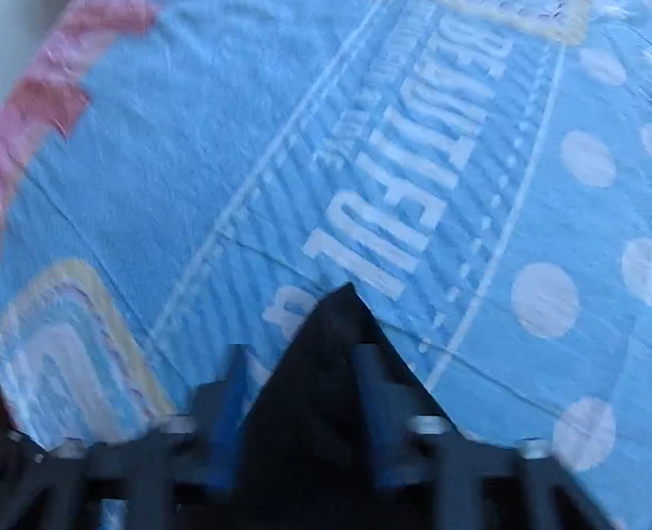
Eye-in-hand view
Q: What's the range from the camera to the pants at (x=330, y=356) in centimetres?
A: Maybe 13.3 cm.
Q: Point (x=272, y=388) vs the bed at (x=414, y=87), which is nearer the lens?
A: Point (x=272, y=388) is closer to the camera.
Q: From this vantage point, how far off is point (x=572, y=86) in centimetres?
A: Close to 14.6 cm.
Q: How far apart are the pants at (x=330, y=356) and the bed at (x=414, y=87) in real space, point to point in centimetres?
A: The distance is about 13.8 cm.
